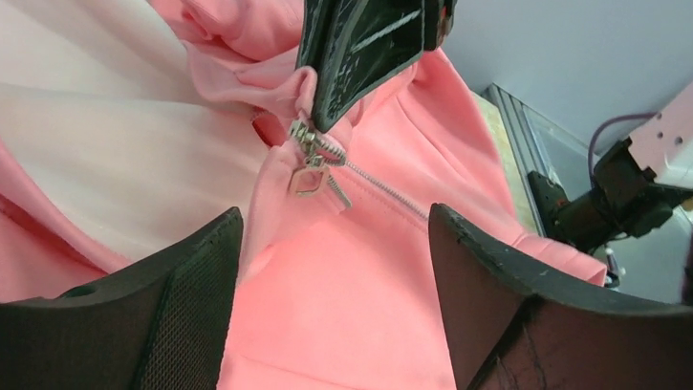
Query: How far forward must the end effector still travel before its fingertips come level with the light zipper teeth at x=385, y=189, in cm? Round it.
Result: 12 cm.
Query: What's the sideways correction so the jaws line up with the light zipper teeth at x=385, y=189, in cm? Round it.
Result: Right: 4 cm.
